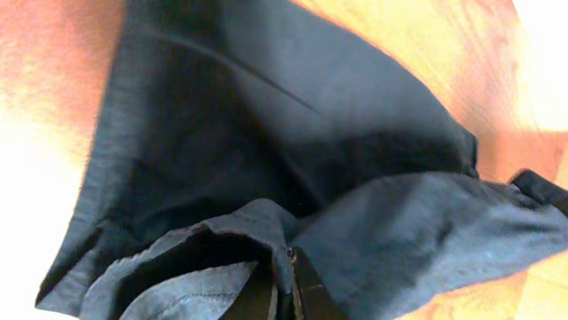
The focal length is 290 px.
Along the viewing direction, how far away is the spot seen at 265,160? (in inches) Answer: Relative to the camera, the spot seen at 265,160 sits at a depth of 10.1 inches.
Tell me how far into the scene point 423,154 sits, measured from the camera. (in inches) Answer: The distance from the camera to point 423,154 is 14.9 inches.
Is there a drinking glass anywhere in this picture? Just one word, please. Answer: No
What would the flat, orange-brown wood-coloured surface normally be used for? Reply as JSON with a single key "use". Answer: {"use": "supporting things placed on it"}
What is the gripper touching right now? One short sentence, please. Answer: It is touching a dark, bluish piece of fabric.
